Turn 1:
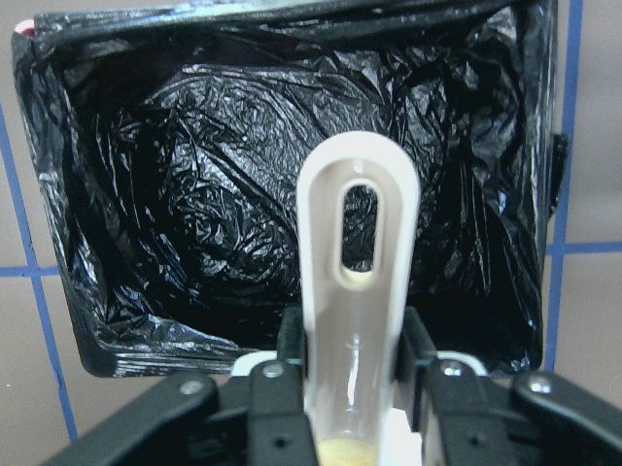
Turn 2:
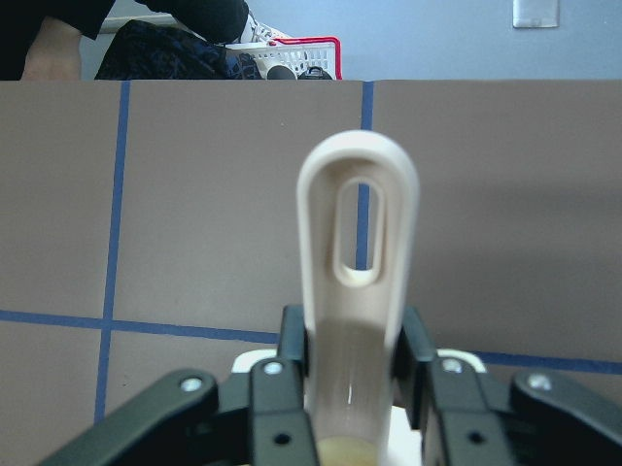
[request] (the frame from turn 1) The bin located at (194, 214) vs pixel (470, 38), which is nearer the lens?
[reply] Pixel (470, 38)
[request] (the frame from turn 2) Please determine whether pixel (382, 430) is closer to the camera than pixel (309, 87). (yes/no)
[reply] Yes
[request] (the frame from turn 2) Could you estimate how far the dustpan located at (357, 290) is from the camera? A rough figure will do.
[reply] 14 cm
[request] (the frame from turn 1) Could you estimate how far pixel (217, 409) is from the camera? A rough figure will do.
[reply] 10 cm
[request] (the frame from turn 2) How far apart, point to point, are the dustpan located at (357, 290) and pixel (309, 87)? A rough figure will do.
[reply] 30 cm
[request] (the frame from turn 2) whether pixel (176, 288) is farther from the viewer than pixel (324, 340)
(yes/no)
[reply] Yes
